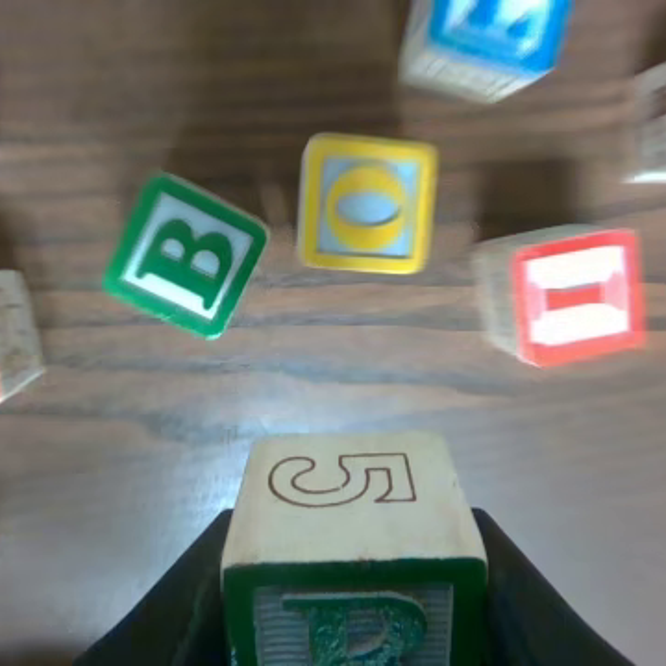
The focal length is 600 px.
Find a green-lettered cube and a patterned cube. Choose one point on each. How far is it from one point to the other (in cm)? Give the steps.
Green-lettered cube: at (193, 243), depth ≈ 13.6 cm
Patterned cube: at (369, 176), depth ≈ 13.7 cm
Difference across the image ≈ 4.3 cm
Depth difference = 13.7 − 13.6 = 0.1 cm
Straight-line distance = √(difference across the image² + depth difference²) = √(4.3² + 0.1²) = 4.3 cm
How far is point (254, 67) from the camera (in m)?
0.158
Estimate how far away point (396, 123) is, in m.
0.165
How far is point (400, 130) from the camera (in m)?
0.166
